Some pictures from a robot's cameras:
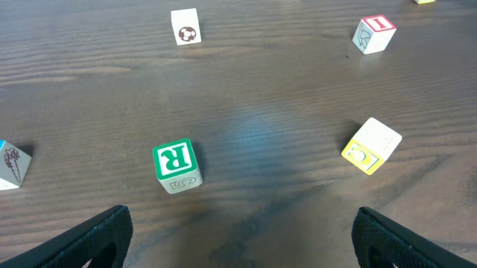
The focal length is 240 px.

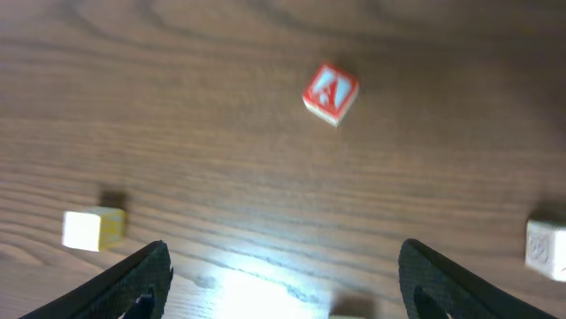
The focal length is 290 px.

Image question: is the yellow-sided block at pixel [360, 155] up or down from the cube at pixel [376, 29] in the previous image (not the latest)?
down
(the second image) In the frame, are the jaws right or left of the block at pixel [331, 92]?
left
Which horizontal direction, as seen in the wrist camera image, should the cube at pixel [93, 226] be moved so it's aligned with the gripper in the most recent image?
right
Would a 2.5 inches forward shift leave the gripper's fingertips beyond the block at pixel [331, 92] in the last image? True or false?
False
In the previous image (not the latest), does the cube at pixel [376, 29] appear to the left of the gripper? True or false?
False
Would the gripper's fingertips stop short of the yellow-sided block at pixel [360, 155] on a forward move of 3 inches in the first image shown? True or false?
True
